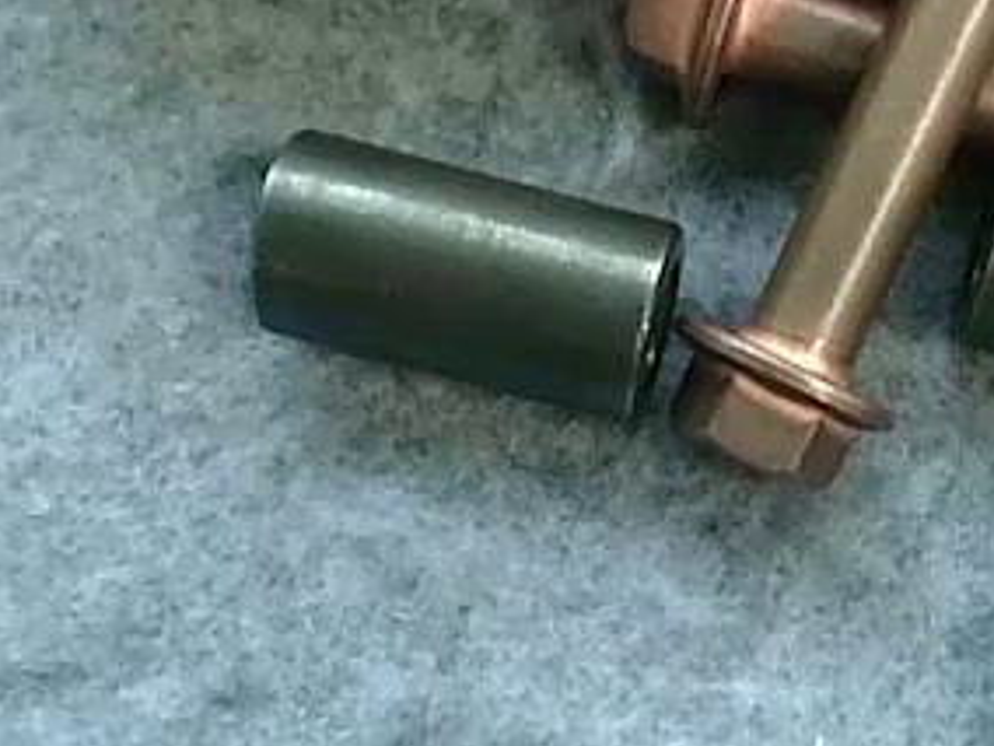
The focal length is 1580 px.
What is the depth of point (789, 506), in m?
0.14
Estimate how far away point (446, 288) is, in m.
0.13
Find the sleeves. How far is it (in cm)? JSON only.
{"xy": [467, 274], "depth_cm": 12.8}
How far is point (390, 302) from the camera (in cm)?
12.9
